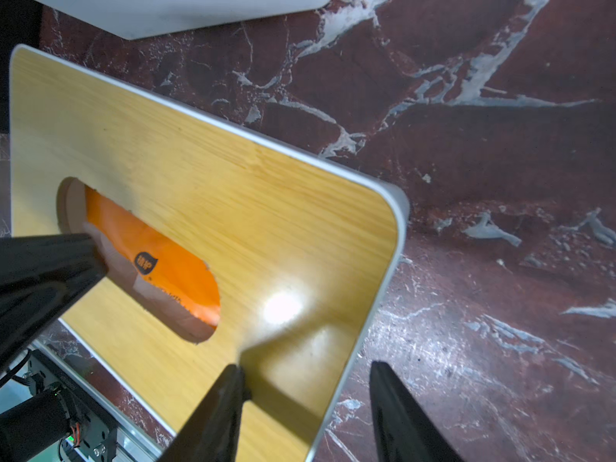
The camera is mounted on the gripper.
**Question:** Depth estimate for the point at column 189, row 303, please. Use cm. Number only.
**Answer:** 11.1

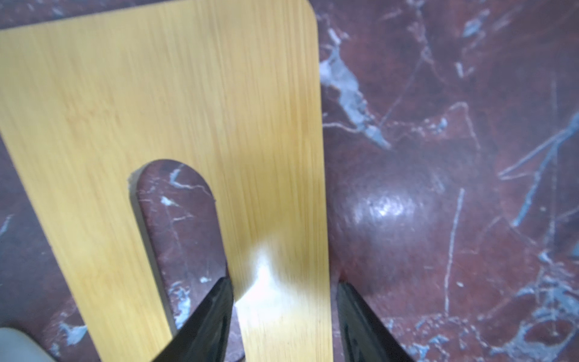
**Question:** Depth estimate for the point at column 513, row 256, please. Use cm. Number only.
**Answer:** 8.8

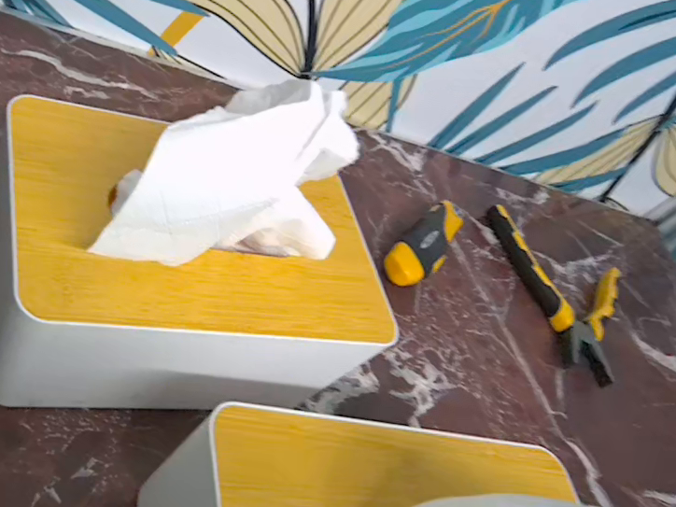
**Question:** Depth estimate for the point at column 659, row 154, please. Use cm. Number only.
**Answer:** 88.6

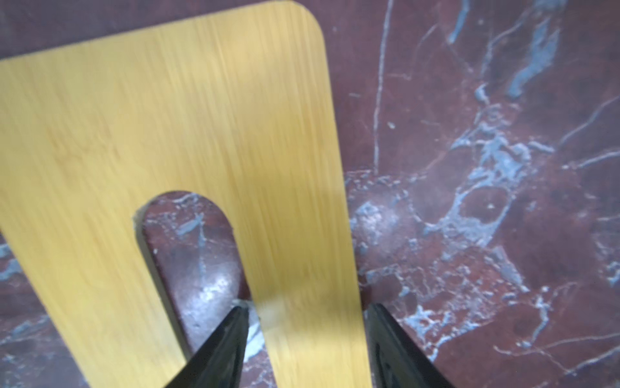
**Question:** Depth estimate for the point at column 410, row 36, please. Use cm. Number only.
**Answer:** 7.5

